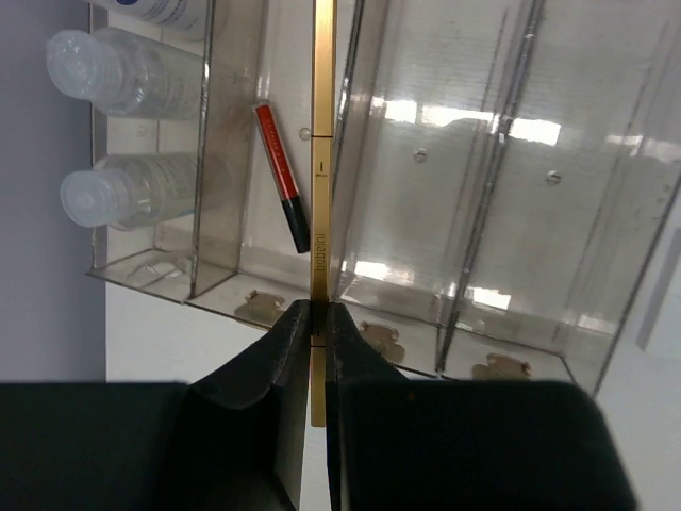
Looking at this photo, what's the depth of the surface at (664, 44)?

Approx. 0.21 m.

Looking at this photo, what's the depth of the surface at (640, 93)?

Approx. 0.22 m.

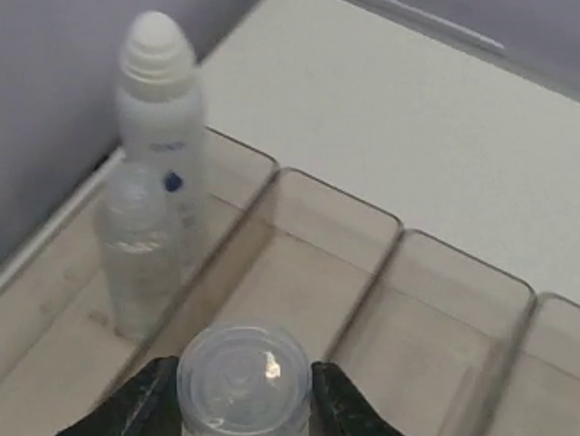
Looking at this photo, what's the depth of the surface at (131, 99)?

Approx. 0.33 m.

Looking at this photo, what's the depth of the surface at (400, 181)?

Approx. 0.49 m.

